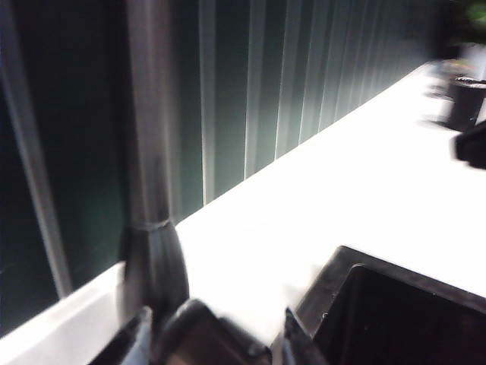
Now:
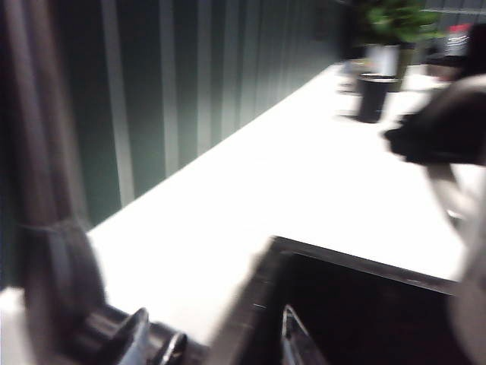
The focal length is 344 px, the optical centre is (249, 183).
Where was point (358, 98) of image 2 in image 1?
[449, 103]
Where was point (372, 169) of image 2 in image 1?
[460, 184]
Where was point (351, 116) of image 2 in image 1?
[440, 123]
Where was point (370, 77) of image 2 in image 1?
[464, 82]
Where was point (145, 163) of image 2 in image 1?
[226, 165]
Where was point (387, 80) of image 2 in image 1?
[484, 86]
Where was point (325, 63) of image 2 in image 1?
[415, 63]
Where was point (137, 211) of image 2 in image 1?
[215, 209]
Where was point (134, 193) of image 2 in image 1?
[215, 193]
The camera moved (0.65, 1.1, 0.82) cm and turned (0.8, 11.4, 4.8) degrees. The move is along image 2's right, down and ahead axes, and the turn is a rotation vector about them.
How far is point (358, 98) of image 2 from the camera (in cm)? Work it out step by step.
In image 1: (449, 103)
Lens distortion: small
With the camera's turn undone = (449, 103) rotated by (-0.8, -11.4, -4.8) degrees = (359, 102)
Shift in y = 102 - 98 = 4 px, too small to triangulate
Depth ≈ 87.8 cm
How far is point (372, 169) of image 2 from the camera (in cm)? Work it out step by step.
In image 1: (460, 184)
Lens distortion: small
With the camera's turn undone = (460, 184) rotated by (-0.8, -11.4, -4.8) degrees = (375, 175)
Shift in y = 175 - 169 = 6 px, too small to triangulate
Depth ≈ 61.0 cm
